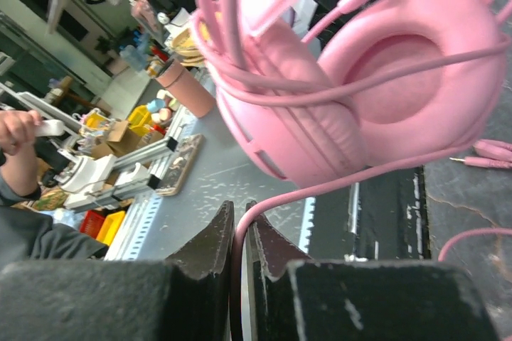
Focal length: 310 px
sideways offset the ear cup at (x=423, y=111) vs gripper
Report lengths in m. 0.101 m to the right
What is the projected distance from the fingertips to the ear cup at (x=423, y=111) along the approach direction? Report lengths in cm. ~5.1 cm
